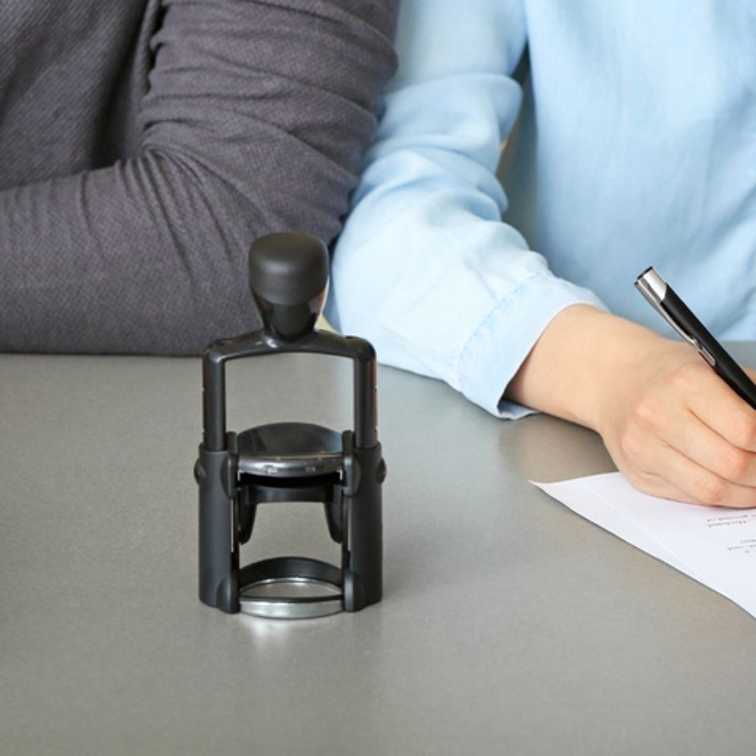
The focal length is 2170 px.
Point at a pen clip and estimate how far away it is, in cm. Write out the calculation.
Position in the image: (670, 317)
Endpoints: (640, 277), (712, 366)
Span in pixels = √((712 - 640)² + (366 - 277)²) = 114 px
Physical span ≈ 4.6 cm
Distance = focal length · physical span / span in pixels = 2170 · 4.6 / 114 = 87.6 cm
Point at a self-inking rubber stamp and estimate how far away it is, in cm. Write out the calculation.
Position in the image: (289, 454)
Endpoints: (289, 233), (292, 618)
Span in pixels = √((292 - 289)² + (618 - 233)²) = 385 px
Physical span ≈ 14.1 cm
Distance = focal length · physical span / span in pixels = 2170 · 14.1 / 385 = 79.5 cm
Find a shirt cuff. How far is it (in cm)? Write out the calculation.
Position in the image: (512, 340)
Endpoints: (470, 399), (559, 279)
Span in pixels = √((559 - 470)² + (399 - 279)²) = 149 px
Physical span ≈ 7.4 cm
Distance = focal length · physical span / span in pixels = 2170 · 7.4 / 149 = 107.8 cm
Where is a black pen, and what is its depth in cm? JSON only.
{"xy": [718, 359], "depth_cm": 92.4}
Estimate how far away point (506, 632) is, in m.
0.81
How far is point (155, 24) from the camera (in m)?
1.25
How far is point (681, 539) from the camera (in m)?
0.89
